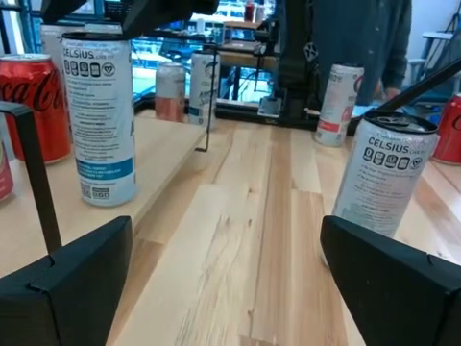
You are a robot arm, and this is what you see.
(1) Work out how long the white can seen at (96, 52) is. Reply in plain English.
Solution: Somewhere around 15.7 centimeters.
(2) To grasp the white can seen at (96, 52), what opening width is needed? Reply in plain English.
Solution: The white can seen at (96, 52): about 5.3 centimeters.
